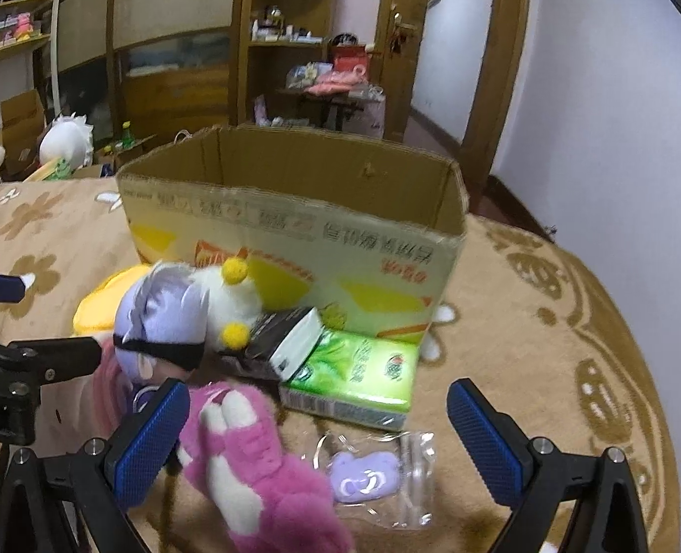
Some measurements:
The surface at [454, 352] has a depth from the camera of 22.2cm.
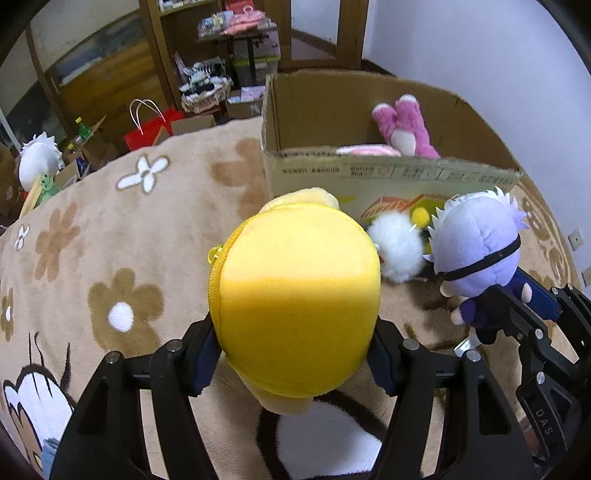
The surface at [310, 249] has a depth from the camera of 9.0cm.
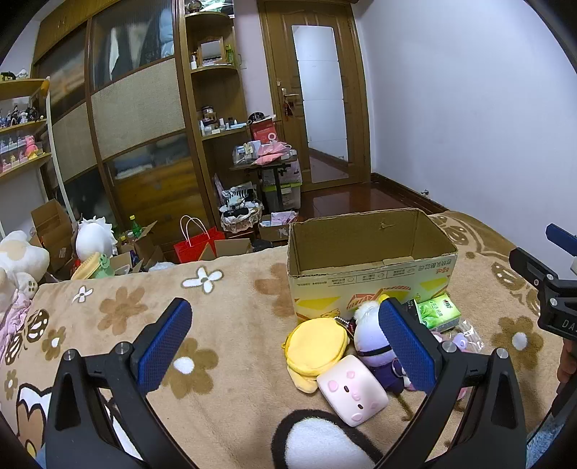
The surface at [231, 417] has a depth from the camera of 19.9cm.
